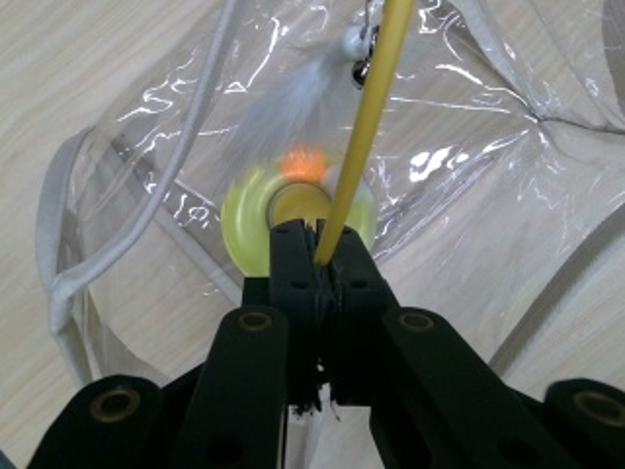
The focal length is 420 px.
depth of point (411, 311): 8.0cm
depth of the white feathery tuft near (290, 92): 29.0cm
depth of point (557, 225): 30.9cm
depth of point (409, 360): 6.6cm
